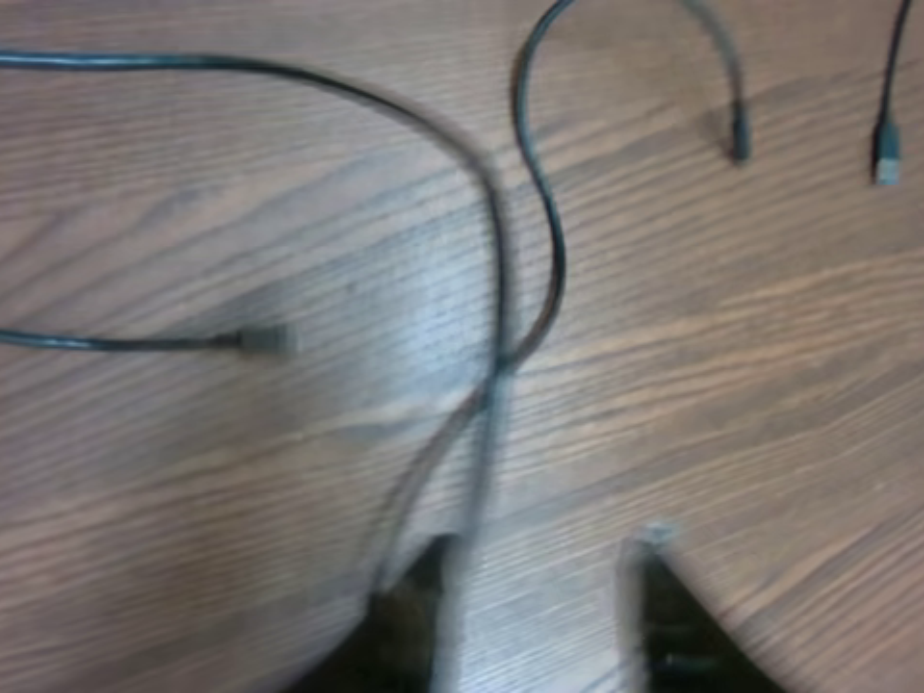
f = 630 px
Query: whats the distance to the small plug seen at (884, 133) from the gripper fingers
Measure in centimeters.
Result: 41.6
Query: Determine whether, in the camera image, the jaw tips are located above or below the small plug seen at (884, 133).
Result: below
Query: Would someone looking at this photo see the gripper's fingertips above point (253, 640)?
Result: yes
